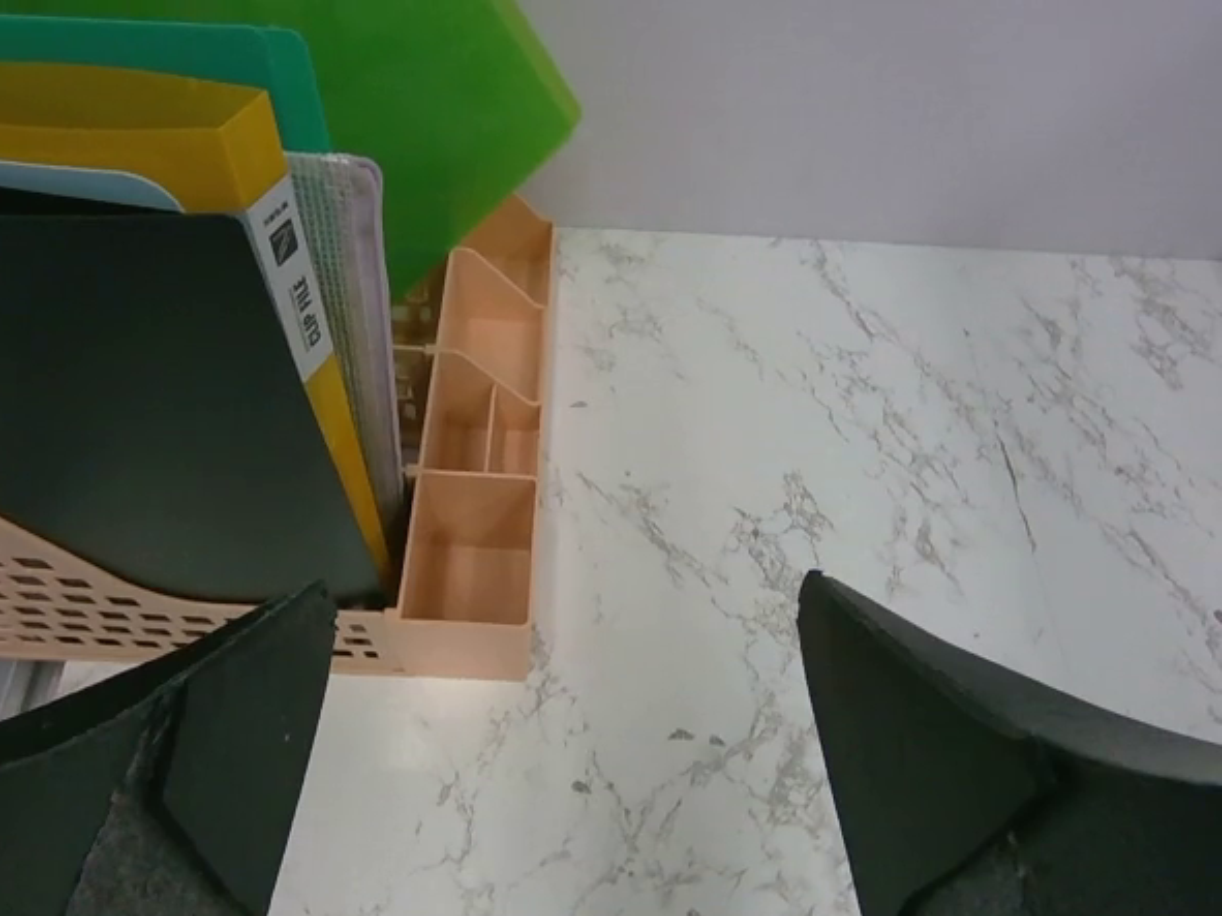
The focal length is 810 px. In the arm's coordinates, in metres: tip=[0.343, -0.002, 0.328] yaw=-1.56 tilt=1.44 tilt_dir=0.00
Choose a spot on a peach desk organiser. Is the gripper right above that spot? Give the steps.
Peach desk organiser: pixel (480, 536)
Where the gripper would land: (542, 857)
Offset right in the picture ≈ -0.039 m
Offset up in the picture ≈ 0.173 m
Picture right, in the arm's axes = (cos(yaw), sin(yaw)) = (cos(-1.56), sin(-1.56)) = (0.011, -1.000)
Picture up, in the arm's axes = (-sin(yaw), cos(yaw)) = (1.000, 0.011)
Move = offset right × picture right + offset up × picture up = -0.039 × (0.011, -1.000) + 0.173 × (1.000, 0.011) = (0.173, 0.041) m
New position = tip + move = (0.343, -0.002) + (0.173, 0.041) = (0.516, 0.039) m
Length of the move = √(0.173² + 0.041²) = 0.178 m
Lined up (within 0.02 m)? 0.178 ≥ 0.02, so no
